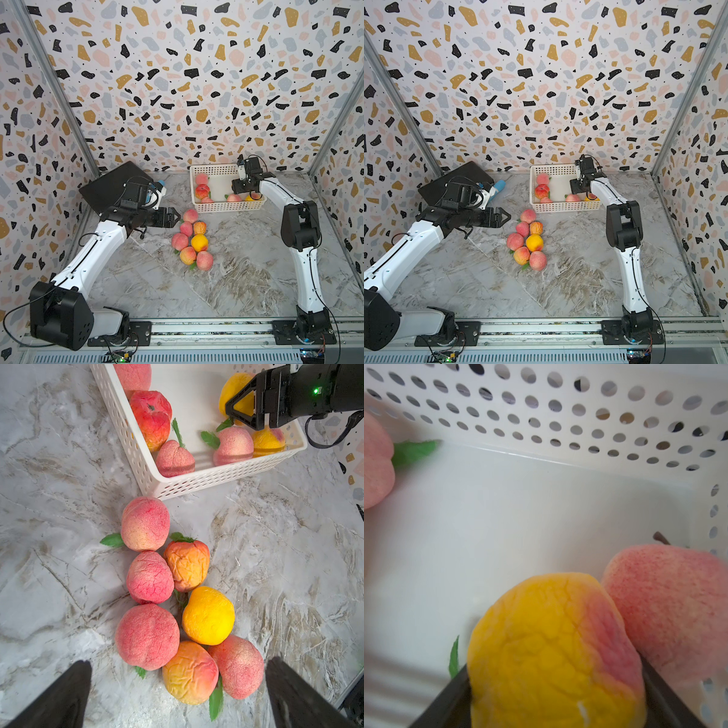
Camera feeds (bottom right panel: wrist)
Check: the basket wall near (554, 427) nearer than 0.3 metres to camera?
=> yes
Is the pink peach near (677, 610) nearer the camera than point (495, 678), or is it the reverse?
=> Point (495, 678), I think.
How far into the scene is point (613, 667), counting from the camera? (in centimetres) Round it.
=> Around 6 centimetres.
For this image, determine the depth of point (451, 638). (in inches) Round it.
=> About 6 inches.
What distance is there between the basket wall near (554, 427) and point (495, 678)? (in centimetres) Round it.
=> Straight line: 14 centimetres.
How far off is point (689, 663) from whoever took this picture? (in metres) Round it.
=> Approximately 0.08 metres.
